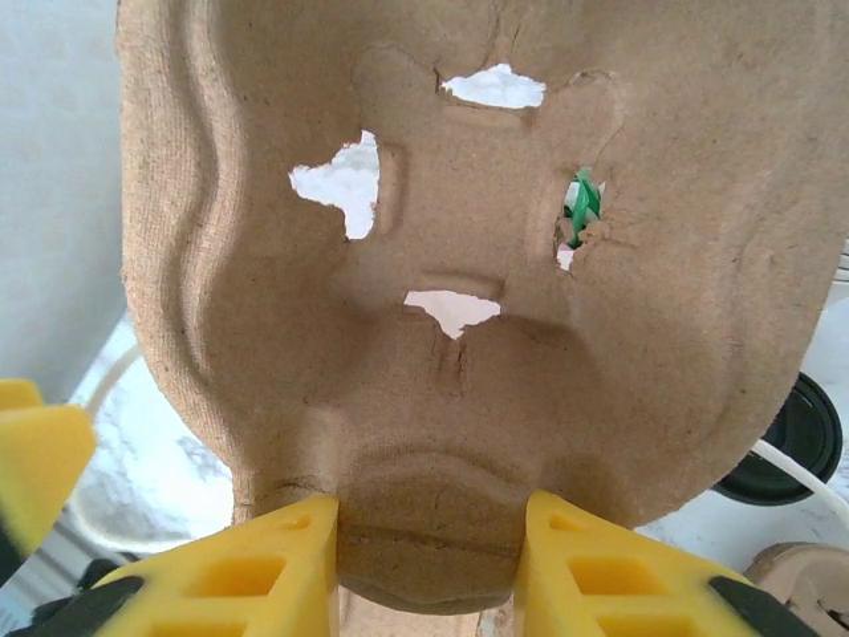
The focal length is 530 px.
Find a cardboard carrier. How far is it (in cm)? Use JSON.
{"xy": [629, 372], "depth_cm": 9.8}
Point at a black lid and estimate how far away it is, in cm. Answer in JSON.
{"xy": [805, 431], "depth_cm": 30.4}
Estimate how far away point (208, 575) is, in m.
0.07
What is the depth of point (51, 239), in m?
0.58
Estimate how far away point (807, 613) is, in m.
0.34
